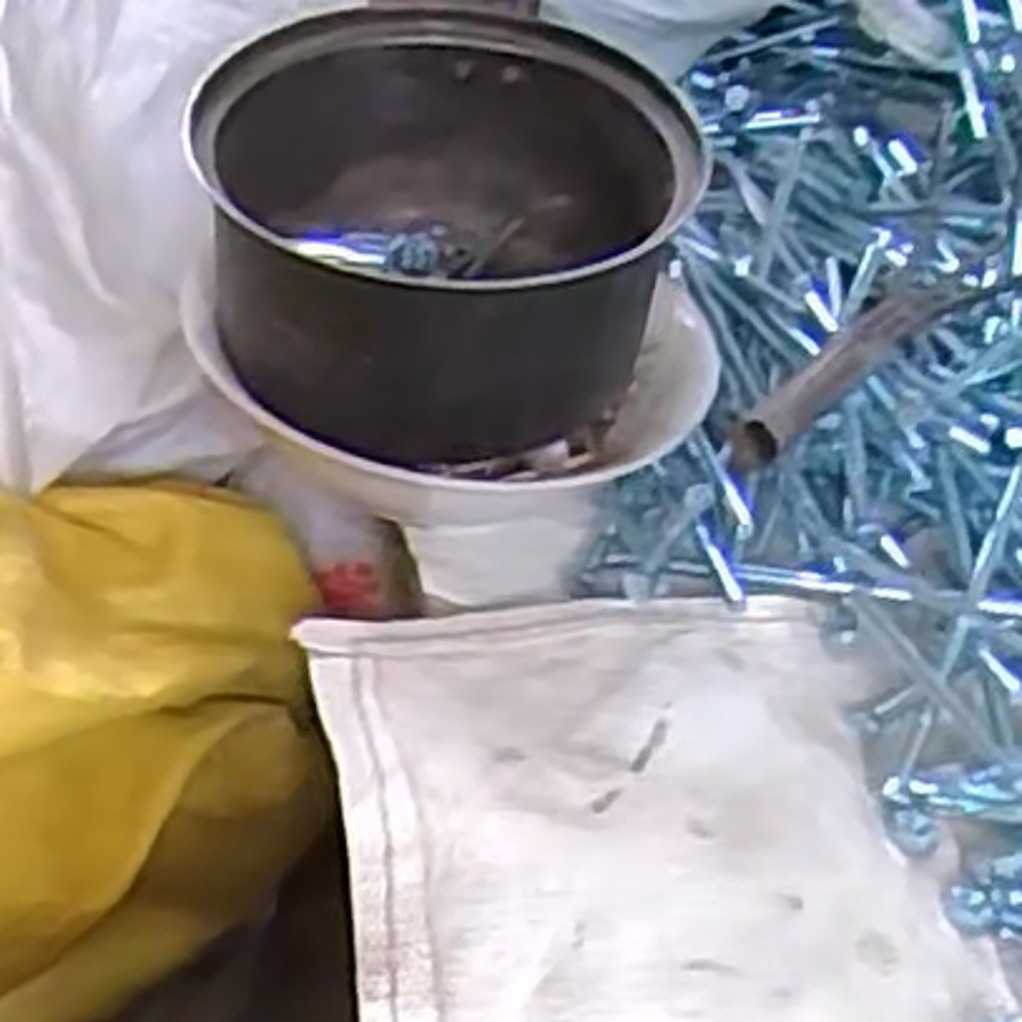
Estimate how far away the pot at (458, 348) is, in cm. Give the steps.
Edge pixels: (186, 157), (707, 157)
Physical size ≈ 18.1 cm
Size in the image = 707 − 186 = 521 px
Focal length ≈ 1620 px
Depth = focal length × physical size ÷ size in the image = 1620 × 18.1 ÷ 521 = 56.3 cm
